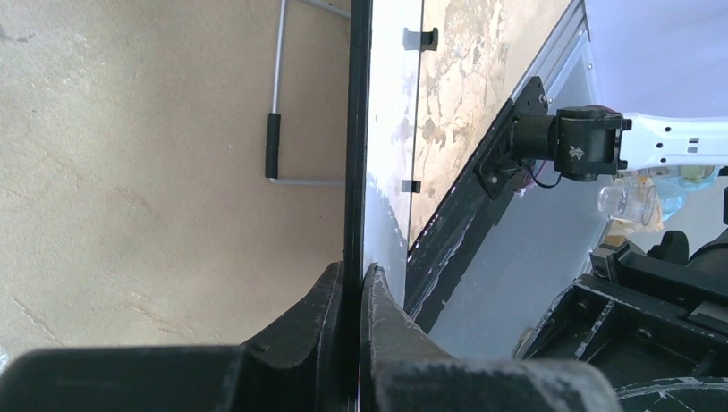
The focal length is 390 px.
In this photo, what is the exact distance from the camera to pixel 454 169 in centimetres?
49.5

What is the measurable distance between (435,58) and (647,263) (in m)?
0.33

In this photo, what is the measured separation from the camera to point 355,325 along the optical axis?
116 millimetres

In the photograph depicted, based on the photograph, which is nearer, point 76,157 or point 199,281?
point 76,157

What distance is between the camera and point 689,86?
0.64m

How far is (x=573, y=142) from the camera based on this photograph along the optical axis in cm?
46.0

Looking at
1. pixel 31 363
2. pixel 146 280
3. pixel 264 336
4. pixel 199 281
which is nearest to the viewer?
pixel 31 363

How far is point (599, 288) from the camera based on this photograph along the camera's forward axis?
180 mm

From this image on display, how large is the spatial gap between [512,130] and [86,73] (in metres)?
0.48

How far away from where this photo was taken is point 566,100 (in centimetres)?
66.4

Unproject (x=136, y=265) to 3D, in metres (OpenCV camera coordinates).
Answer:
(-0.158, 0.042, 0.269)

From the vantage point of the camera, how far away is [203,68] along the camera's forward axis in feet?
0.91

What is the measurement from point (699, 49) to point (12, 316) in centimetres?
88.0

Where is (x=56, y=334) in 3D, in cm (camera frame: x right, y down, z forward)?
(-19.4, 8.1, 24.6)

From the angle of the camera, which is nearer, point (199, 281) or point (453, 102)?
point (199, 281)

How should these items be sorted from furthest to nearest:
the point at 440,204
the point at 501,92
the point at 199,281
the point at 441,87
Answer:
the point at 501,92
the point at 440,204
the point at 441,87
the point at 199,281

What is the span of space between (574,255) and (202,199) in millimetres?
805

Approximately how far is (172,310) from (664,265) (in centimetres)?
31.0

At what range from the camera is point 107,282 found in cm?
26.0

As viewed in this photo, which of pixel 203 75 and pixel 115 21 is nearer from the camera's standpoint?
pixel 115 21

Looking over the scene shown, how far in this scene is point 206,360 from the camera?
0.117 ft

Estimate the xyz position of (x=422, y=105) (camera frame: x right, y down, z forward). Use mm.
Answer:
(67, -114, 433)
